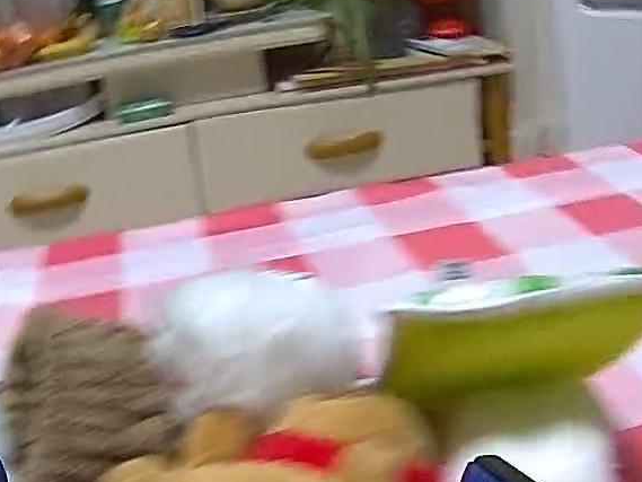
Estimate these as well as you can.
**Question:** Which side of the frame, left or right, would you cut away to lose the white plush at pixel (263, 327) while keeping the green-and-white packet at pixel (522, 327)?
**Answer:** left

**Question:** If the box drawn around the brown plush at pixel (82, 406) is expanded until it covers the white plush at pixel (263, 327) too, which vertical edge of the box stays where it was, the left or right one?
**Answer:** left

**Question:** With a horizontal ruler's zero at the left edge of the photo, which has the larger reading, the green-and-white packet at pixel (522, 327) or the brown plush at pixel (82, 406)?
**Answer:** the green-and-white packet

